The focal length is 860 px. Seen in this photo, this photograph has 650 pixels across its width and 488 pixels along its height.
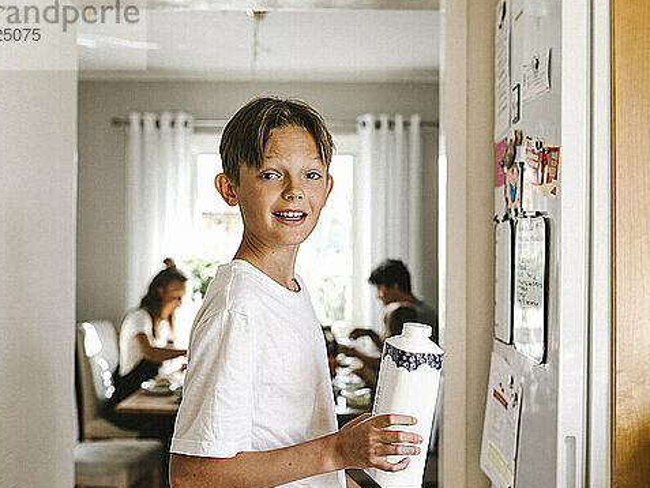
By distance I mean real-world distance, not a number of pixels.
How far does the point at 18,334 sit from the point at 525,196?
51.6 inches

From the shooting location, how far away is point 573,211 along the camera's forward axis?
5.50 ft

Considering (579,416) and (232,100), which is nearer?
(579,416)

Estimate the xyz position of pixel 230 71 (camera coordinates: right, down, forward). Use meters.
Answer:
(-0.67, -1.22, 6.13)

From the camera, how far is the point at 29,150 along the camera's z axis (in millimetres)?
2283

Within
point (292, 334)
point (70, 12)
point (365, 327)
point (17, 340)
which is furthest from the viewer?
point (365, 327)

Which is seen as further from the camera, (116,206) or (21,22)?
(116,206)

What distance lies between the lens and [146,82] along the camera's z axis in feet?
20.7

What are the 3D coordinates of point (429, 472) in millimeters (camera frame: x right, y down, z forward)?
(612, 1330, 4998)

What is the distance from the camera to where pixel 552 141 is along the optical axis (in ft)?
5.75

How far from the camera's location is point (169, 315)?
5.73 metres

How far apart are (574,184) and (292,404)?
0.69 metres

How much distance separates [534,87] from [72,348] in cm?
157

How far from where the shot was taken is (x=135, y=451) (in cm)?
443

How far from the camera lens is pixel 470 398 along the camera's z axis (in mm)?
2519

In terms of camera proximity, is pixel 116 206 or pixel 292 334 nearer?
pixel 292 334

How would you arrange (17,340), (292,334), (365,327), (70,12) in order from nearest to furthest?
1. (292,334)
2. (17,340)
3. (70,12)
4. (365,327)

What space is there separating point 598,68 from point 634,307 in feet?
1.55

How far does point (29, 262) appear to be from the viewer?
2.28 meters

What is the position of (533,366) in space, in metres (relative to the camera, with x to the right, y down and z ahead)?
(0.46, 0.27, 1.90)

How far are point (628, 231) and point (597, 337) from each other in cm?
22

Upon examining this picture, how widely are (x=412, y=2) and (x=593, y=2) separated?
0.99 meters

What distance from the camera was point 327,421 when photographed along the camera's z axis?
5.25 ft
